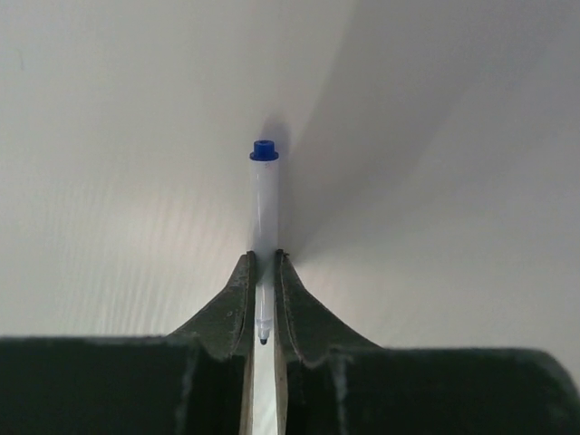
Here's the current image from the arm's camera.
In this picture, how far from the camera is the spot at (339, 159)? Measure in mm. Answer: The spot at (339, 159) sits about 131 mm away.
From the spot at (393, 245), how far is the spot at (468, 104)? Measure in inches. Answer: Approximately 2.0 in.
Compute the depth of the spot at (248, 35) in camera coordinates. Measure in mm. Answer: About 119 mm.
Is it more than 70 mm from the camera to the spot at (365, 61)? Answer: yep
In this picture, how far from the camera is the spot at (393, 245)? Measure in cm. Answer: It's roughly 14.1 cm from the lens.
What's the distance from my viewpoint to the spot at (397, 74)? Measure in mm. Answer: It's about 117 mm away.
